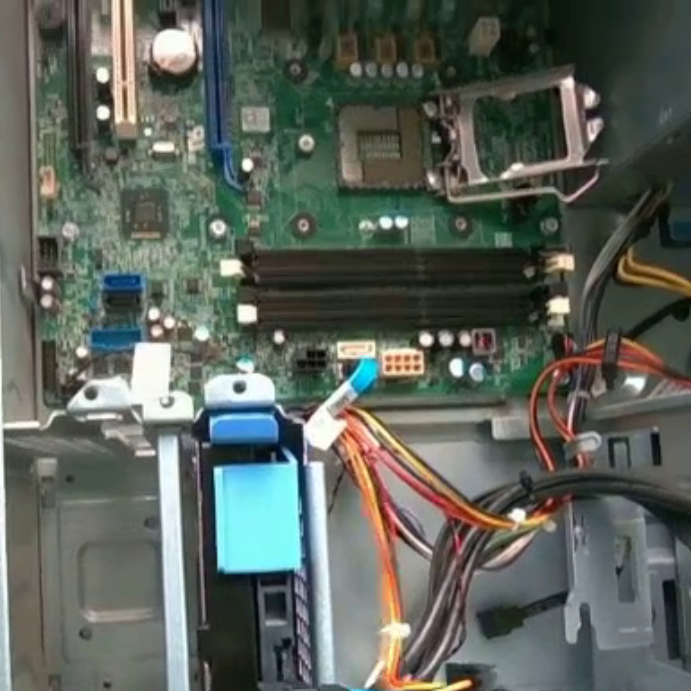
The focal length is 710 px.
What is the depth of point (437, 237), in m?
0.333
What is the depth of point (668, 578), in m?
0.336
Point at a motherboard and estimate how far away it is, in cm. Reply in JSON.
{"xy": [246, 214], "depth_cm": 32.6}
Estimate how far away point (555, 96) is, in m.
0.326
